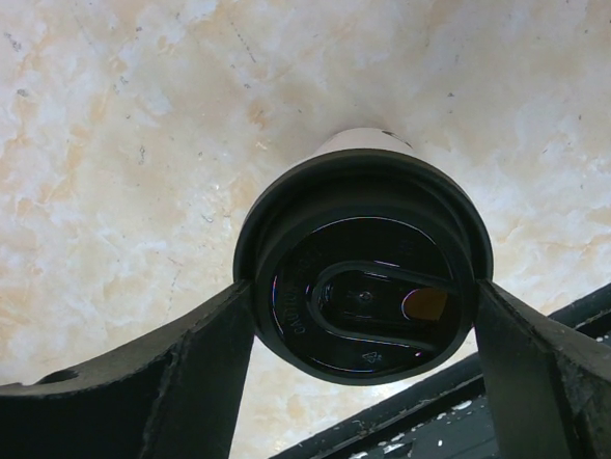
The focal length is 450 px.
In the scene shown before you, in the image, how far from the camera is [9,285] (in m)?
0.32

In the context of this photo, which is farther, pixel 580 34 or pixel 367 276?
pixel 580 34

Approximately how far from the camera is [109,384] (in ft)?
0.23

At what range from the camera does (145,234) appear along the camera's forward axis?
0.960 ft

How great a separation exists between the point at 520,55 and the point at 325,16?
10.2 cm

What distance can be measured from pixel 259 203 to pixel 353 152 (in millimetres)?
33

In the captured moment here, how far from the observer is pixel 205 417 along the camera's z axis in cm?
10.6

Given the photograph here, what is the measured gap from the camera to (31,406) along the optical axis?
5.4cm

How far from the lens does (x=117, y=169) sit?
27.8 centimetres

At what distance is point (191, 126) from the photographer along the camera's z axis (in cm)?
26.1

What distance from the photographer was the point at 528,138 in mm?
234

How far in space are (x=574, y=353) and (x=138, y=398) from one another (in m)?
0.08

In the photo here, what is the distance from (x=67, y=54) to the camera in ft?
0.84

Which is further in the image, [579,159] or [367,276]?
[579,159]

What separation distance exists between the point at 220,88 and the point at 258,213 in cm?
13.1

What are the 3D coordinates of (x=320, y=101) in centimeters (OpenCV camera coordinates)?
(0.9, -6.9, 24.4)

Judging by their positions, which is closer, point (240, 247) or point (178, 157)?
point (240, 247)

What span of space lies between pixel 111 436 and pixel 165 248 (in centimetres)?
23.4

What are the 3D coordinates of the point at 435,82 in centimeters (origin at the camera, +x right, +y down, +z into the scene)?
(6.9, -7.8, 23.1)

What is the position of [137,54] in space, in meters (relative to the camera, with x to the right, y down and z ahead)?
(-0.087, -0.092, 0.250)

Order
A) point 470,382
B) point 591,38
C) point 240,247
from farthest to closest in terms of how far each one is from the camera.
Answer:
point 470,382 > point 591,38 > point 240,247

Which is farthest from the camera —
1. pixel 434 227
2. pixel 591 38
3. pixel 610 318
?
pixel 610 318

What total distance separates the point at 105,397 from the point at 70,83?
0.24 metres
